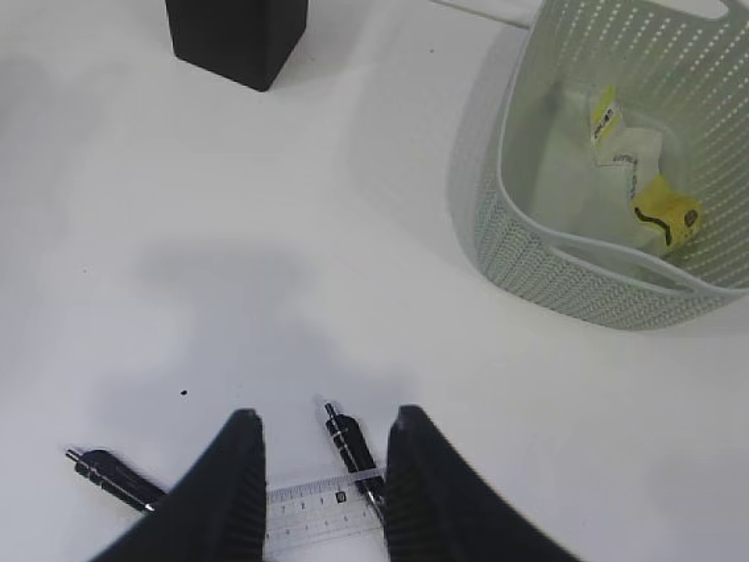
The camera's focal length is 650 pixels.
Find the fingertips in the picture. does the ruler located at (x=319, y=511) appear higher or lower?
Lower
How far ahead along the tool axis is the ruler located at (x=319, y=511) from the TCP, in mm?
Roughly 155 mm
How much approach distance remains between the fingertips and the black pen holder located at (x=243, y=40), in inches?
Roughly 13.8 in
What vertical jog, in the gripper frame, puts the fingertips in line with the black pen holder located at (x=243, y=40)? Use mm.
Up 47 mm
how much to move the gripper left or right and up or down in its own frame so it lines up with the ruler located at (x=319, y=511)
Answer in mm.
Right 1 mm and down 166 mm
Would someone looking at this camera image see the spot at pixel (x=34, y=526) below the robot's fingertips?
Yes
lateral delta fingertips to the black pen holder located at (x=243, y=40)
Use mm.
Left 44 mm
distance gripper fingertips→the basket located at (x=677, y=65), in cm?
Roughly 43.7 cm
